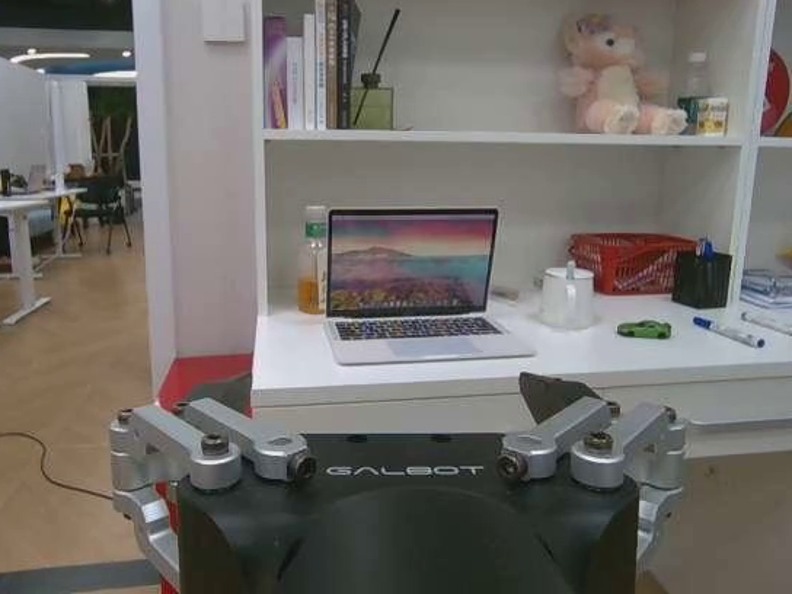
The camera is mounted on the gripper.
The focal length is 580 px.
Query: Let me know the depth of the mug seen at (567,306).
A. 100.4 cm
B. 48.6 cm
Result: A.
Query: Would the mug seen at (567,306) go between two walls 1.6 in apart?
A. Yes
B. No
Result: B.
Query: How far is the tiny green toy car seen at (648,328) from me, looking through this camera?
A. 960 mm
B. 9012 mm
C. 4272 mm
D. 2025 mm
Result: A.
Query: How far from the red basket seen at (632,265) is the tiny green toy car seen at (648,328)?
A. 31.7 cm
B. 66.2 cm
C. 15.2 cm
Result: A.
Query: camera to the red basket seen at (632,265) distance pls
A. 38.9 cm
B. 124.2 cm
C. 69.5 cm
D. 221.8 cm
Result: B.
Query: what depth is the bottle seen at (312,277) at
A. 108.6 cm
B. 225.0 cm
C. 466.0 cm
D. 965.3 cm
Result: A.
